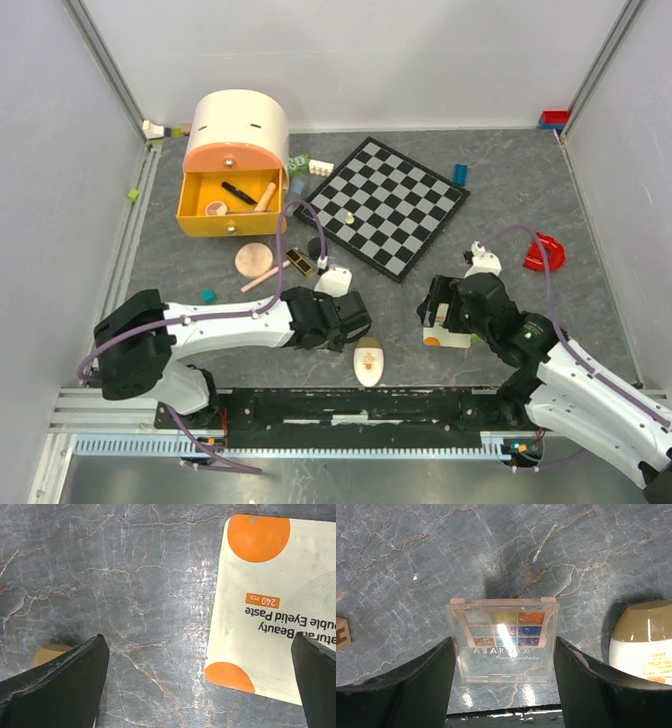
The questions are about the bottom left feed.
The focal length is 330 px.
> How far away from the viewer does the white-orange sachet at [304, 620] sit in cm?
20.0
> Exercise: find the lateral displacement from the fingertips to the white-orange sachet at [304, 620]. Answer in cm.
6.3 to the right
